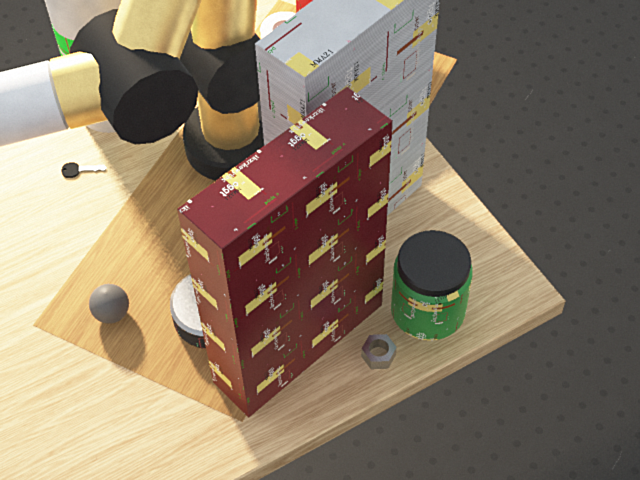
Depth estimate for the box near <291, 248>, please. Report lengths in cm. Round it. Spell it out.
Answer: ninety-three centimetres
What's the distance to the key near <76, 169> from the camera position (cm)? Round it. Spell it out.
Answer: one hundred twenty-nine centimetres
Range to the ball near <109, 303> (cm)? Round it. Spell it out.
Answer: one hundred thirteen centimetres
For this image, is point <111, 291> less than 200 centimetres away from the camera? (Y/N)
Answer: Y
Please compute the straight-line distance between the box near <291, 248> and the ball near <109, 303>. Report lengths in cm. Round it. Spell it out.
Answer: twenty-nine centimetres
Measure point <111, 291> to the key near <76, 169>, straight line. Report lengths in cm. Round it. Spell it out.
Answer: twenty-one centimetres
